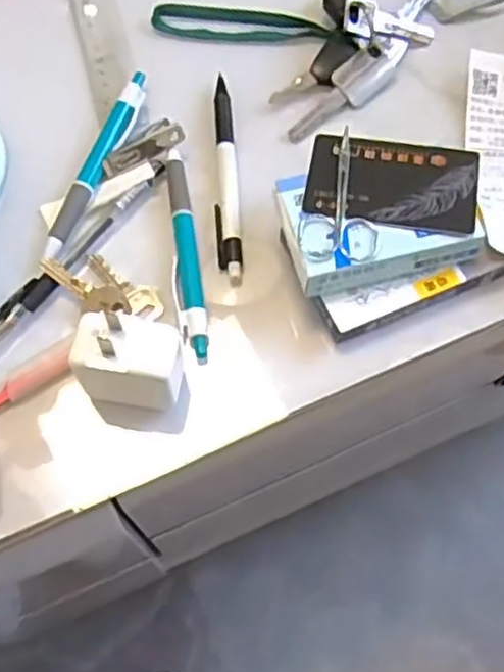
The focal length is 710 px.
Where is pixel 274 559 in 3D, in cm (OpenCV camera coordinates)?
(2.7, 26.4, 83.0)

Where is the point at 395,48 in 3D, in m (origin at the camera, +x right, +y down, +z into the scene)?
(0.087, -0.173, 0.442)

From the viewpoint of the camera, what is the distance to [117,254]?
0.39m

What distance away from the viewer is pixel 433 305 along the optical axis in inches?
14.88

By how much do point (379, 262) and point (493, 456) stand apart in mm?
575

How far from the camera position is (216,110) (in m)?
0.42

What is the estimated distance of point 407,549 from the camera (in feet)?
2.73

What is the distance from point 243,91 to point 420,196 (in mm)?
134

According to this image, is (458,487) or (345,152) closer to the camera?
(345,152)

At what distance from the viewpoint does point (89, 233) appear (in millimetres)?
390

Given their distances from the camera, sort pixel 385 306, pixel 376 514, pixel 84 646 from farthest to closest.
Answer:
pixel 376 514 > pixel 84 646 > pixel 385 306

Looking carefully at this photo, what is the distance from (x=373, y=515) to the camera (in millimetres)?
850

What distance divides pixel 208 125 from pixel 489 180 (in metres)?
0.16

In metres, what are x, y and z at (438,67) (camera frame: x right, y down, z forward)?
(0.114, -0.163, 0.447)

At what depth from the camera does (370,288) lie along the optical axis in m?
0.36

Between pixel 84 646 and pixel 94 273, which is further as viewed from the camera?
pixel 84 646

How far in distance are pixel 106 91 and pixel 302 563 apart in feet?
1.95

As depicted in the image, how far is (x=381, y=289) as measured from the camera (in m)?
0.36

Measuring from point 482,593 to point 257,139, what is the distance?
613 mm

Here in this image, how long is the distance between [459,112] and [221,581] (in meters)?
0.58

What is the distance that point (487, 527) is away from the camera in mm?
823

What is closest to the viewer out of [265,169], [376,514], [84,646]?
[265,169]
